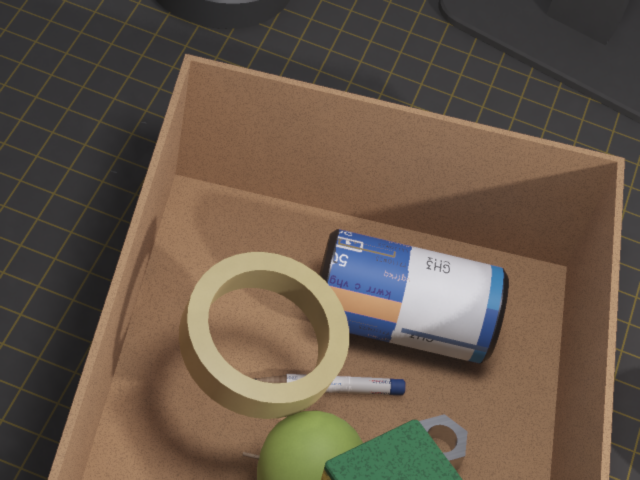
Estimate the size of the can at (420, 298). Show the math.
Real size ≈ 12.3 cm
Endpoints: (319, 275), (503, 318)
Apparent size = sqrt((503 - 319)^2 + (318 - 275)^2) = 189 px
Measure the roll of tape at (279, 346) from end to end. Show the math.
Real size ≈ 10.0 cm
Endpoints: (194, 289), (332, 381)
Apparent size = sqrt((332 - 194)^2 + (381 - 289)^2) = 166 px
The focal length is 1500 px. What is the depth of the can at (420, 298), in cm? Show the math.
Depth = focal length * real size / apparent size = 1500 * 12.3 / 189 = 97.6 cm
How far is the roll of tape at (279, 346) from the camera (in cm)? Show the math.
Depth = focal length * real size / apparent size = 1500 * 10.0 / 166 = 90.4 cm
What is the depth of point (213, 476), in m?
0.936
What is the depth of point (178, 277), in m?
1.025
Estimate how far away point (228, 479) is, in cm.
93.6
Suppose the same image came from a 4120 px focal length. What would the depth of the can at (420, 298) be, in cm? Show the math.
Depth = focal length * real size / apparent size = 4120 * 12.3 / 189 = 268.1 cm
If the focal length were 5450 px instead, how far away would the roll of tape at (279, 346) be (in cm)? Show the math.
Depth = focal length * real size / apparent size = 5450 * 10.0 / 166 = 328.3 cm
